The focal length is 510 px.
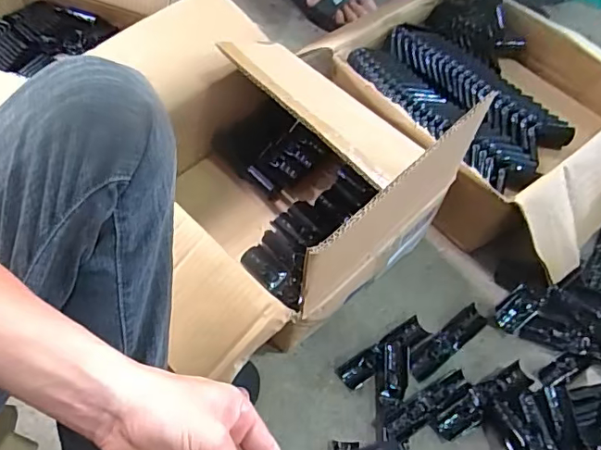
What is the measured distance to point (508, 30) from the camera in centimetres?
82.7

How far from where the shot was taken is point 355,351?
66.1 cm

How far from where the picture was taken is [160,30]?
0.70m

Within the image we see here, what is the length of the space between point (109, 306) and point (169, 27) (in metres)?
0.46

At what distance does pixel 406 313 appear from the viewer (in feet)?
2.26

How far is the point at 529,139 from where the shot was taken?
729 mm

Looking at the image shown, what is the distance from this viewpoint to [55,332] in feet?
1.01

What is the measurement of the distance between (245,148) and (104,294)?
43.8 cm

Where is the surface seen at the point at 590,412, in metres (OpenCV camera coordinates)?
(0.329, 0.216, 0.622)

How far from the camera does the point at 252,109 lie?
2.484ft

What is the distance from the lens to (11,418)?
0.48 meters

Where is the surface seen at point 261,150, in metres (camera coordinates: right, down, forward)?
(-0.061, -0.111, 0.779)

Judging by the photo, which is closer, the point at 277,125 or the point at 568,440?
the point at 568,440

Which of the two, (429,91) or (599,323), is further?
(429,91)

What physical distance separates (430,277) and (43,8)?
2.410 ft

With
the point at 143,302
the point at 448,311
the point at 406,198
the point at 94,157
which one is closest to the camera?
the point at 94,157

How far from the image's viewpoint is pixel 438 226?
2.486 ft

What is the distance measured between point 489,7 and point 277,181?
1.355ft

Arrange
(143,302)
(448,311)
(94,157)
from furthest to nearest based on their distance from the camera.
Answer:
(448,311)
(143,302)
(94,157)

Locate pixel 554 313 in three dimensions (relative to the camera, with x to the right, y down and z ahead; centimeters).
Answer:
(32.0, 11.4, 69.2)

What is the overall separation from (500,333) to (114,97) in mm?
561

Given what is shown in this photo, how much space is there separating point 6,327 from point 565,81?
0.81m

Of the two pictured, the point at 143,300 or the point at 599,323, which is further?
the point at 599,323
